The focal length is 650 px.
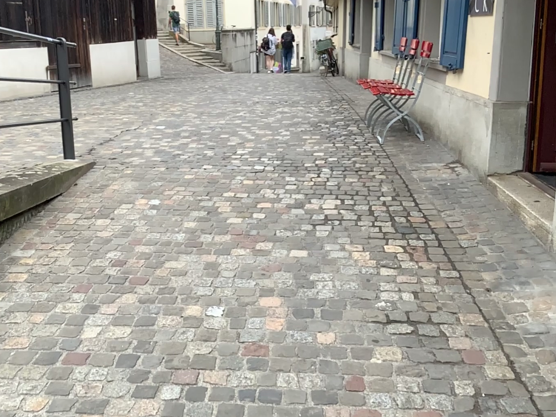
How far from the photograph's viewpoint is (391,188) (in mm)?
4688

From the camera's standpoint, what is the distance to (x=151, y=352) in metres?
2.59

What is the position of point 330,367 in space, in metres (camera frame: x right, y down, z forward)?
(0.20, 0.60, 2.50)

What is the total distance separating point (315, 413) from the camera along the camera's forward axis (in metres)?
2.24

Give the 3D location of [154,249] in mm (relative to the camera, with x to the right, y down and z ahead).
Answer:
(-695, 227, 3606)

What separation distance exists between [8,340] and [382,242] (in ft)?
6.63

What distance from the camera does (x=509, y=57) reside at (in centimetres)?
433

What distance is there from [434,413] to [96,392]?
1187 millimetres

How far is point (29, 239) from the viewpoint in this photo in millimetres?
3720

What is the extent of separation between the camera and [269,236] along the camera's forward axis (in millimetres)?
3790

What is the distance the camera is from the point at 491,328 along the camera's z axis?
9.11 feet

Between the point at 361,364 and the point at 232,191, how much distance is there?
2343 mm

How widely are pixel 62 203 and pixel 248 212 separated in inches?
50.2

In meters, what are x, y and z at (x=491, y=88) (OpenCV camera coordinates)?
(1.43, -0.81, 4.38)

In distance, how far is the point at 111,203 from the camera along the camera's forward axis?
171 inches

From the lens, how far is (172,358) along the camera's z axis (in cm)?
255

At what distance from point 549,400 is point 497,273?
1016 mm

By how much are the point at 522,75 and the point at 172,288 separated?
2.80 meters
